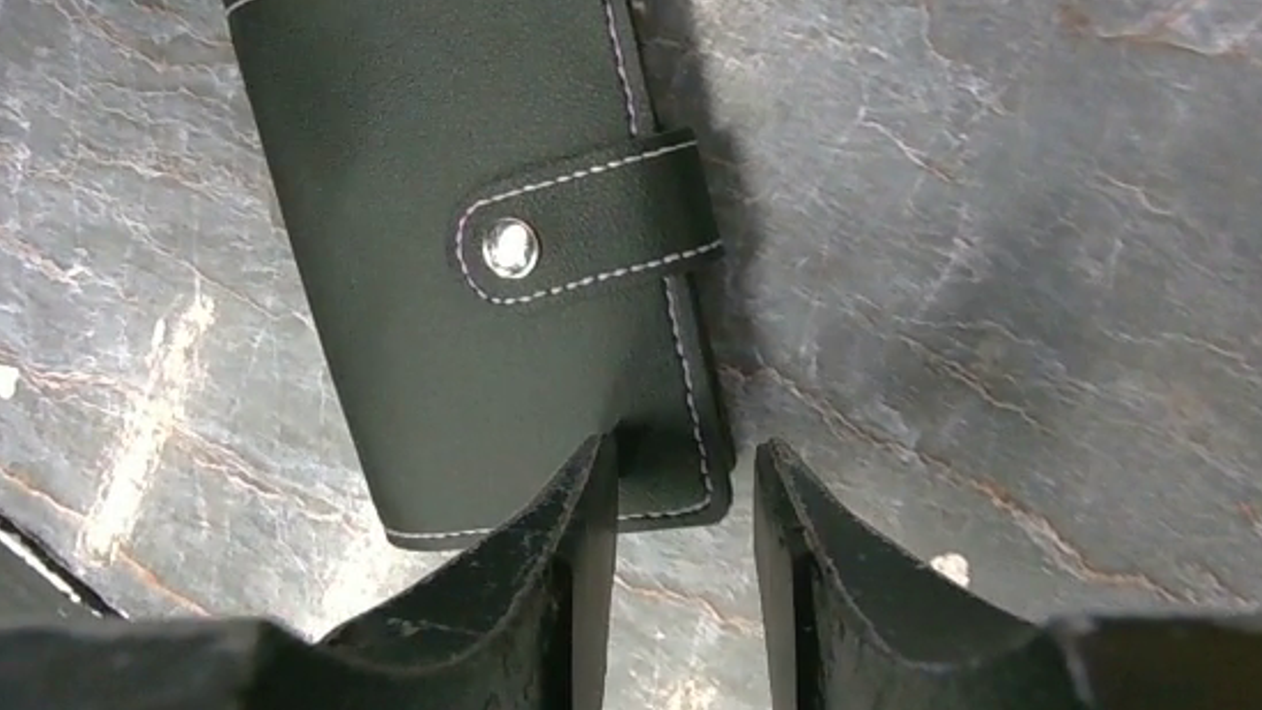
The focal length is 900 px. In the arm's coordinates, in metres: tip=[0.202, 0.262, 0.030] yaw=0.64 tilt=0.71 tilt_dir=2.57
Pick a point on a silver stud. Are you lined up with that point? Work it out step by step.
Silver stud: at (511, 247)
Going straight down, the gripper lands at: (682, 458)
Offset right in the picture ≈ -0.026 m
Offset up in the picture ≈ 0.036 m
Picture right, in the arm's axes = (cos(yaw), sin(yaw)) = (cos(0.64), sin(0.64)) = (0.802, 0.597)
Picture up, in the arm's axes = (-sin(yaw), cos(yaw)) = (-0.597, 0.802)
Move = offset right × picture right + offset up × picture up = -0.026 × (0.802, 0.597) + 0.036 × (-0.597, 0.802) = (-0.042, 0.013) m
New position = tip + move = (0.202, 0.262) + (-0.042, 0.013) = (0.160, 0.275) m
Length of the move = √((-0.042)² + 0.013²) = 0.044 m
Lined up (within 0.02 m)? 0.044 ≥ 0.02, so no
